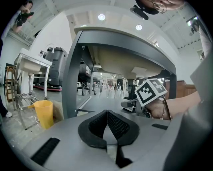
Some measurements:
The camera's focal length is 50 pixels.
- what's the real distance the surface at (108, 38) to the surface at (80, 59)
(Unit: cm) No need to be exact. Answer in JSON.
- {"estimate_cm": 13}
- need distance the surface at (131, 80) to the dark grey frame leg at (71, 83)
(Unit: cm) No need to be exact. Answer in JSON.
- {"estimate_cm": 35}
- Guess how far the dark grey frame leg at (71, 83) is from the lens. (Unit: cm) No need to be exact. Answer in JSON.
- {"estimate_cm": 14}
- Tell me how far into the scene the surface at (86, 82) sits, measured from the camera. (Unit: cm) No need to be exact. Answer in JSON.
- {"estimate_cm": 124}
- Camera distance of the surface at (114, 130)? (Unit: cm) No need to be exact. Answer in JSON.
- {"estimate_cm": 7}
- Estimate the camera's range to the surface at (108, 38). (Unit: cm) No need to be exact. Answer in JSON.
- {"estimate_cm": 13}
